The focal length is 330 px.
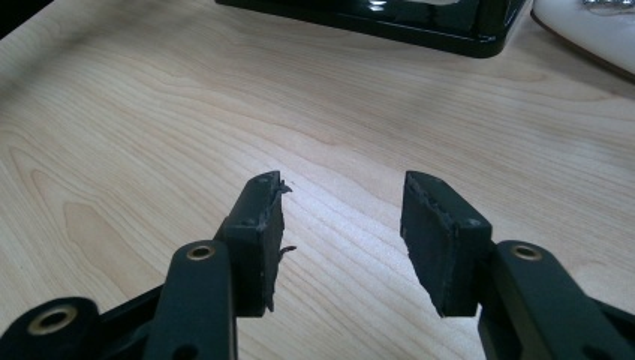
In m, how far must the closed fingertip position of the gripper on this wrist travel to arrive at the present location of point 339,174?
0.076

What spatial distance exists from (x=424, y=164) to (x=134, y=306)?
0.152 meters

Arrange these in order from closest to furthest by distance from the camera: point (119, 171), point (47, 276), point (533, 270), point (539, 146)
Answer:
1. point (533, 270)
2. point (539, 146)
3. point (47, 276)
4. point (119, 171)

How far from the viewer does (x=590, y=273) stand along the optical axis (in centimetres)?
13.4

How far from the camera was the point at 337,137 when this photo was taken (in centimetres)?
20.1

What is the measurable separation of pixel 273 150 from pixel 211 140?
0.161 ft

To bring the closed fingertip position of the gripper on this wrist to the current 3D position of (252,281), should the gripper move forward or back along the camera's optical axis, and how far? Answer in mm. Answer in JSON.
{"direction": "back", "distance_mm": 38}

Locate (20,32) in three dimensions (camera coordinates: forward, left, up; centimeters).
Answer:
(39.6, 36.2, 18.0)

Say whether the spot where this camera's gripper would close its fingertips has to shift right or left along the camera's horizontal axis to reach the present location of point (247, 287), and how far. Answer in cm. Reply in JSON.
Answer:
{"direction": "left", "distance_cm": 2.5}

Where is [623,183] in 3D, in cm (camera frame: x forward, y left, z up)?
(14.9, -14.1, -0.2)

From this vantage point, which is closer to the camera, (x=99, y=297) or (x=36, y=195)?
(x=99, y=297)

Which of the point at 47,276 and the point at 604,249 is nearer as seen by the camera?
the point at 604,249

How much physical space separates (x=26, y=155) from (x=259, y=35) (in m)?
0.219

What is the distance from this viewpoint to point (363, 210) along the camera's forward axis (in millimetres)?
172

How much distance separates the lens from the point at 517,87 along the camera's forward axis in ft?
0.618

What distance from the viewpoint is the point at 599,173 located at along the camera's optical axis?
0.153 m

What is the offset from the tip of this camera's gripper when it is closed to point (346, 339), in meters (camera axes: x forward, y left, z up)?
(0.031, -0.004, -0.064)

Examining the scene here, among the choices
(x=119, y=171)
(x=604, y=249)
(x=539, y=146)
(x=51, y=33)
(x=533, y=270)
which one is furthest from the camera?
(x=51, y=33)

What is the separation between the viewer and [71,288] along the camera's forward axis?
19.2cm

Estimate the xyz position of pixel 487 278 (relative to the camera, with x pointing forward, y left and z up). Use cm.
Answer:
(7.1, -3.8, -2.2)

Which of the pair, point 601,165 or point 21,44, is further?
point 21,44

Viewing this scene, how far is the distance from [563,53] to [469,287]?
7.53 inches

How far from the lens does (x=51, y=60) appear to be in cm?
34.2

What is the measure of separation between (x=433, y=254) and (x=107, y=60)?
0.357 meters

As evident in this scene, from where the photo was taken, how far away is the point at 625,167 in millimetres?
152

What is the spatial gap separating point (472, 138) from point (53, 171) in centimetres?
29.9

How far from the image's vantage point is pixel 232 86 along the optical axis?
24.9 centimetres
